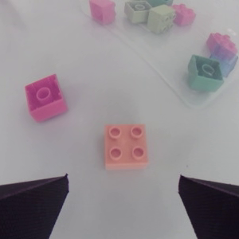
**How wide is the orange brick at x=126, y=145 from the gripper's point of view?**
3.0 cm.

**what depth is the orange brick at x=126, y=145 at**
13.1 cm.

